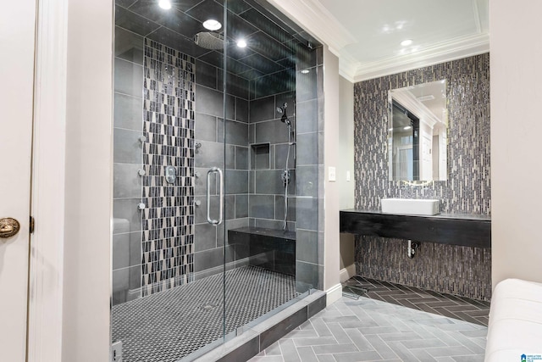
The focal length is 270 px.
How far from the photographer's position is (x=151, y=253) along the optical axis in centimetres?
258

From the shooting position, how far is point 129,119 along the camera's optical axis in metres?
2.35

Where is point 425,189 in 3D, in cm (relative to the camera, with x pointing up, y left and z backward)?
(-10, -179, -314)

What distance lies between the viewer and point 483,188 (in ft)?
9.13

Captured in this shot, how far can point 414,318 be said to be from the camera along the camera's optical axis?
2432 mm

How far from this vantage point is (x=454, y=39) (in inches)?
113

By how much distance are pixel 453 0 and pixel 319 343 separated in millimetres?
2976

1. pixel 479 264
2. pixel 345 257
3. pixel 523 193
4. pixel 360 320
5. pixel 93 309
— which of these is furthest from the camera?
pixel 345 257

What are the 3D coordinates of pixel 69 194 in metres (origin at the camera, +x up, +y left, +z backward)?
(-0.05, 0.79, -1.07)

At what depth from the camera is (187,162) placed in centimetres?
301

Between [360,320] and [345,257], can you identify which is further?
[345,257]

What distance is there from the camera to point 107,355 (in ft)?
3.82

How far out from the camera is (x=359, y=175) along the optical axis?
3.57 metres

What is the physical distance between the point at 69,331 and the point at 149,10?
2.42 m

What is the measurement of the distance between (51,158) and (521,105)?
7.02ft

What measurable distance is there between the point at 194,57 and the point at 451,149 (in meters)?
2.99

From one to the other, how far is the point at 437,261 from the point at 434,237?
25.7 inches

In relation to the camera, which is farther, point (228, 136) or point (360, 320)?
point (228, 136)

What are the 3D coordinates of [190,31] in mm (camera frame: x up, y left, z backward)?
(1478, 794, -2691)

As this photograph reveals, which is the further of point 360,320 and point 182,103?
point 182,103

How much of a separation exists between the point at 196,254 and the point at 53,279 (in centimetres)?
202

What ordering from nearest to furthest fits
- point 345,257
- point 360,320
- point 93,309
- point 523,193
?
point 93,309 < point 523,193 < point 360,320 < point 345,257

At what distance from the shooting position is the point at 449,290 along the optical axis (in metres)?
2.98
